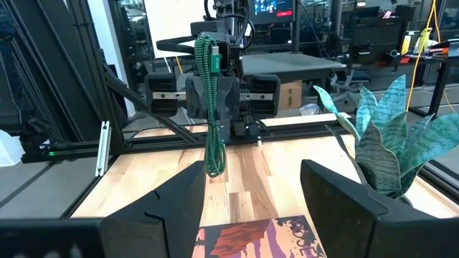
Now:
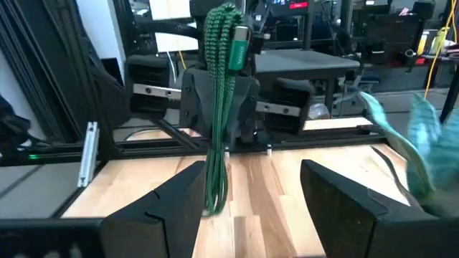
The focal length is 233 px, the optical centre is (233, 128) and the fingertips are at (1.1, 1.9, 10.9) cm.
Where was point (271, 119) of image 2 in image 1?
[253, 106]
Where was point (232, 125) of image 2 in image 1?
[221, 110]
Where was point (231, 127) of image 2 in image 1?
[220, 111]
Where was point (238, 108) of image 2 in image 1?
[224, 98]
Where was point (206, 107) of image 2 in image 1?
[203, 101]
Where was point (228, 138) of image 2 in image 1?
[221, 123]
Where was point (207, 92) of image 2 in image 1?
[202, 90]
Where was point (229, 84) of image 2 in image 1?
[213, 82]
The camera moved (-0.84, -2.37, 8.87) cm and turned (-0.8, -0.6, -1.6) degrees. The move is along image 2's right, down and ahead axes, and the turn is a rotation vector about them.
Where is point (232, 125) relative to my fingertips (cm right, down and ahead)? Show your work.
Same point in image 1: (221, 110)
Lens distortion: small
Corrected for the turn = (221, 110) rotated by (0.8, 0.6, 1.6) degrees = (224, 106)
Shift in y = 106 − 125 = -19 px
Pixels from centre = 106 − 128 = -22 px
Depth = (focal length × move down − pixels from centre × move ahead) ÷ shift = (233 × (-2.37) − (-22) × 8.87) ÷ (-19) = (-552.21 − (-195.14)) ÷ (-19) = -357.07 ÷ (-19) = 18.8 cm
Right of the camera = (x − centre x) × depth ÷ focal length = (232 − 233) × 18.8 ÷ 233 = -0.1 cm
Down from the camera = (y − centre y) × depth ÷ focal length = (125 − 128) × 18.8 ÷ 233 = -0.2 cm
Offset = (right, down, depth) − fingertips = (-0.1, -0.2, 18.8) − (1.1, 1.9, 10.9) = (-1.2, -2.1, 7.9) cm
Would the fingertips close on that exact spot? no
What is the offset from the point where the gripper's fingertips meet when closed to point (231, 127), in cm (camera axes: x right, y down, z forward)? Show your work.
Same point in image 1: (220, 111)
Lens distortion: small
Corrected for the turn = (220, 111) rotated by (0.8, 0.6, 1.6) degrees = (223, 107)
Shift in y = 107 − 127 = -20 px
Pixels from centre = 107 − 128 = -21 px
Depth = (focal length × move down − pixels from centre × move ahead) ÷ shift = (233 × (-2.37) − (-21) × 8.87) ÷ (-20) = (-552.21 − (-186.27)) ÷ (-20) = -365.94 ÷ (-20) = 18.3 cm
Right of the camera = (x − centre x) × depth ÷ focal length = (231 − 233) × 18.3 ÷ 233 = -0.2 cm
Down from the camera = (y − centre y) × depth ÷ focal length = (127 − 128) × 18.3 ÷ 233 = -0.1 cm
Offset = (right, down, depth) − fingertips = (-0.2, -0.1, 18.3) − (1.1, 1.9, 10.9) = (-1.3, -2.0, 7.4) cm
Would the fingertips close on that exact spot? no
